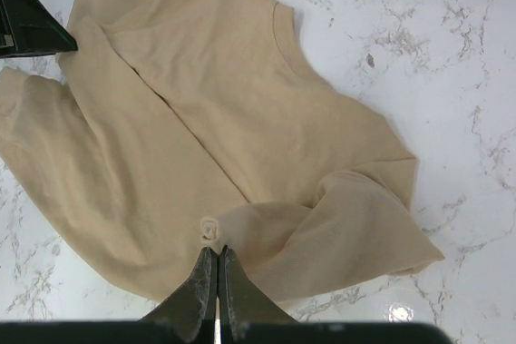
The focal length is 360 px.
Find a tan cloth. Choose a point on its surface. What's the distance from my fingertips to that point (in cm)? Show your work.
Where the fingertips would meet: at (219, 257), depth ≈ 14.9 cm
Tan cloth: at (192, 113), depth ≈ 35.5 cm
Forward = object depth − fingertip depth = 35.5 − 14.9 = 20.6 cm
Right of the fingertips ≈ -3.0 cm
Down from the fingertips ≈ -11.5 cm
Straight-line distance = √(forward² + right² + down²) = √(20.6² + (-3.0)² + (-11.5)²) = 23.8 cm
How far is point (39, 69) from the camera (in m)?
0.460
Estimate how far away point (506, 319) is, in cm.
23.3
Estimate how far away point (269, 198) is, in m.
0.300
